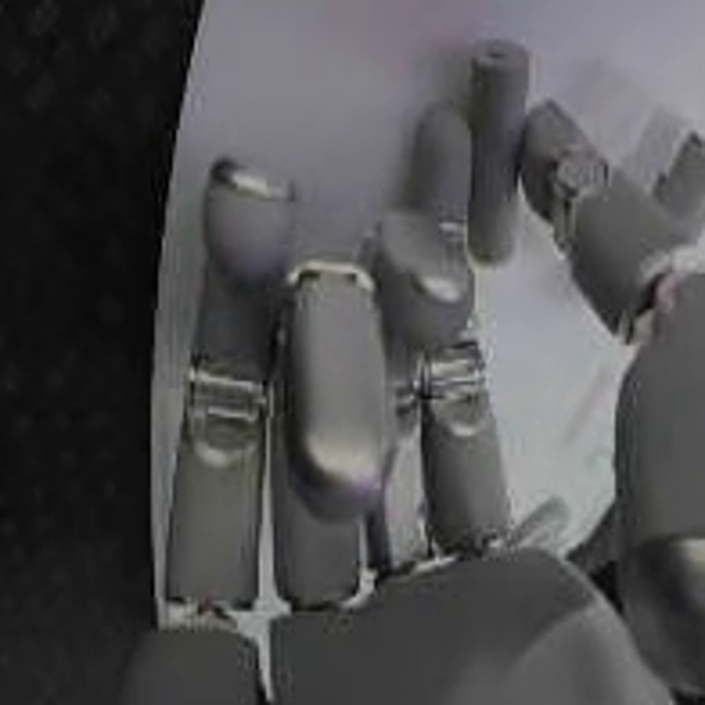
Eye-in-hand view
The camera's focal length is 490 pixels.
Question: What depth does the camera see the surface at (x=332, y=221) at? I need it in cm.
Answer: Along the camera's viewing axis, the surface at (x=332, y=221) is 12.6 cm out.

Question: What is the depth value of the surface at (x=562, y=48)? I need it in cm.
Answer: The distance between the lens and the surface at (x=562, y=48) is 11.9 cm.

Question: What depth would a depth sensor at the camera report for the surface at (x=692, y=19)? I need it in cm.
Answer: The surface at (x=692, y=19) lies at roughly 12.6 cm from the camera.

